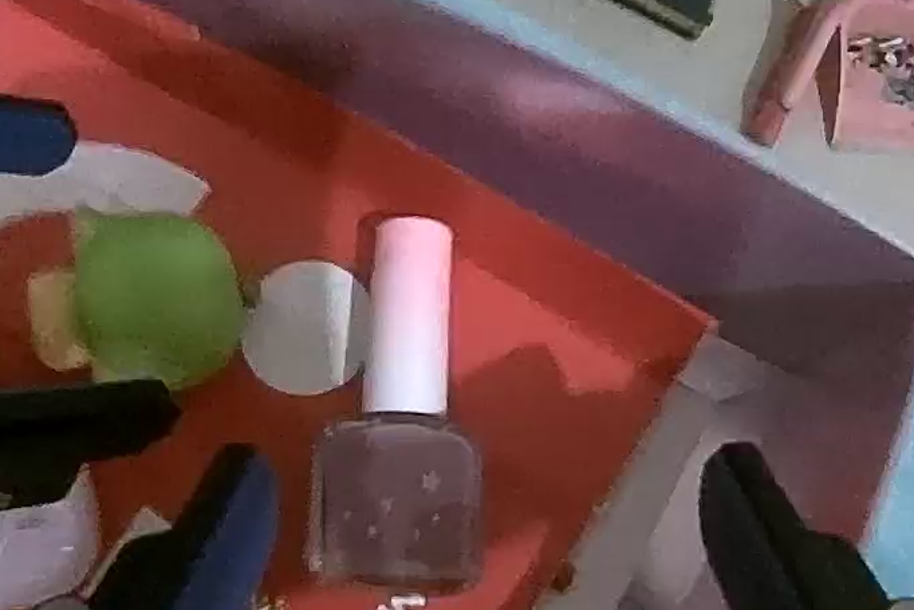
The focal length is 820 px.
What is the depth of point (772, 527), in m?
0.088
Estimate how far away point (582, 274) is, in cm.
17.0
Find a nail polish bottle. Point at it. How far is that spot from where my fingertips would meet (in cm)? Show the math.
Where the fingertips would meet: pixel (491, 474), depth ≈ 12.9 cm
Nail polish bottle: pixel (397, 476), depth ≈ 15.2 cm
Forward = object depth - fingertip depth = 15.2 - 12.9 = 2.3 cm
Right of the fingertips ≈ -1.8 cm
Down from the fingertips ≈ 0.7 cm
Distance = √(forward² + right² + down²) = √(2.3² + (-1.8)² + 0.7²) = 3.0 cm
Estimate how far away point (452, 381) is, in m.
0.179
